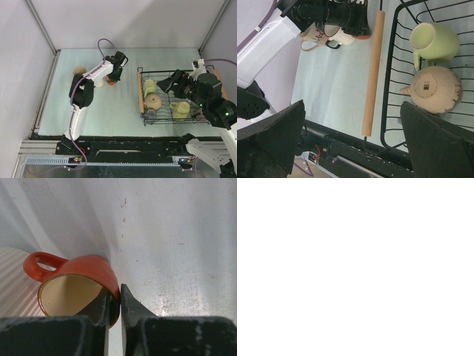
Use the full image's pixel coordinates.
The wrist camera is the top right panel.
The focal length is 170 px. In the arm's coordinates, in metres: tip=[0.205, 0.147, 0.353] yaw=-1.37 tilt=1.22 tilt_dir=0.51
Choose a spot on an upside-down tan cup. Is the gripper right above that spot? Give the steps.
Upside-down tan cup: at (435, 89)
Going straight down, the gripper lands at: (441, 115)
Offset right in the picture ≈ 0.021 m (as if seen from straight overhead; perspective puts the point's pixel left of the landing spot)
Offset up in the picture ≈ 0.045 m
Picture right, in the arm's axes = (cos(yaw), sin(yaw)) = (cos(-1.37), sin(-1.37)) = (0.199, -0.980)
Picture up, in the arm's axes = (-sin(yaw), cos(yaw)) = (0.980, 0.199)
Move = offset right × picture right + offset up × picture up = 0.021 × (0.199, -0.980) + 0.045 × (0.980, 0.199) = (0.048, -0.012) m
Goal = tip + move = (0.205, 0.147) + (0.048, -0.012) = (0.253, 0.135) m
Distance to move = √(0.048² + (-0.012)²) = 0.049 m
Lined up (within 0.02 m)? 0.049 ≥ 0.02, so no
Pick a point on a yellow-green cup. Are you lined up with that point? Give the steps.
Yellow-green cup: at (435, 41)
Going straight down, the gripper lands at: (441, 115)
Offset right in the picture ≈ 0.032 m (as if seen from straight overhead; perspective puts the point's pixel left of the landing spot)
Offset up in the picture ≈ 0.138 m
Picture right, in the arm's axes = (cos(yaw), sin(yaw)) = (cos(-1.37), sin(-1.37)) = (0.199, -0.980)
Picture up, in the arm's axes = (-sin(yaw), cos(yaw)) = (0.980, 0.199)
Move = offset right × picture right + offset up × picture up = 0.032 × (0.199, -0.980) + 0.138 × (0.980, 0.199) = (0.142, -0.004) m
Goal = tip + move = (0.205, 0.147) + (0.142, -0.004) = (0.347, 0.143) m
Distance to move = √(0.142² + (-0.004)²) = 0.142 m
Lined up (within 0.02 m)? 0.142 ≥ 0.02, so no
